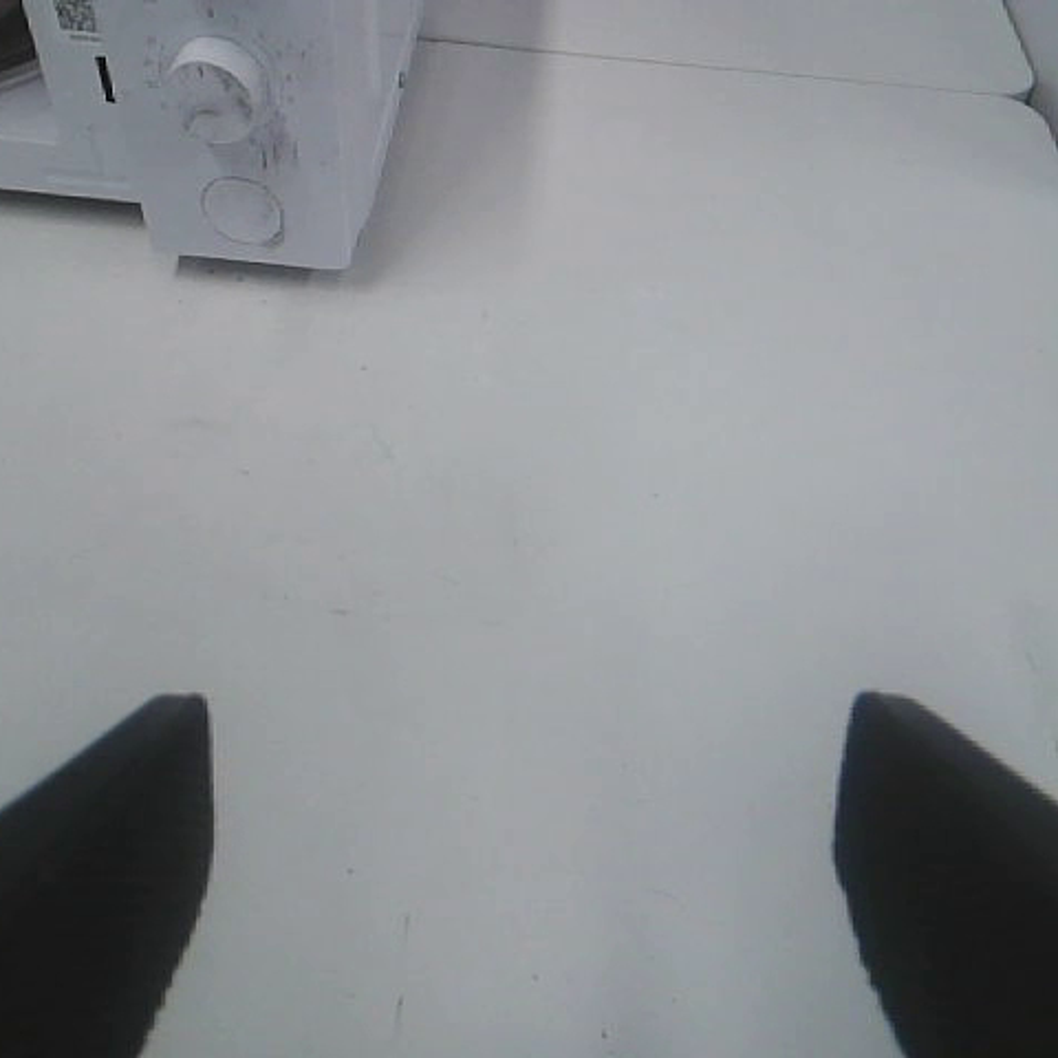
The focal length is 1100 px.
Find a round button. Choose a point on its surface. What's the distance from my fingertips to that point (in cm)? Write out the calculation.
Where the fingertips would meet: pixel (533, 772), depth ≈ 12.0 cm
Round button: pixel (214, 82), depth ≈ 42.7 cm
Forward = object depth - fingertip depth = 42.7 - 12.0 = 30.7 cm
Right of the fingertips ≈ -12.2 cm
Down from the fingertips ≈ -18.7 cm
Total distance = sqrt(forward^2 + right^2 + down^2) = sqrt(30.7^2 + (-12.2)^2 + (-18.7)^2) = 38.0 cm
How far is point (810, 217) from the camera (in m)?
0.60
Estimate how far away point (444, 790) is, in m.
0.38
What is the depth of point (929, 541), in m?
0.46
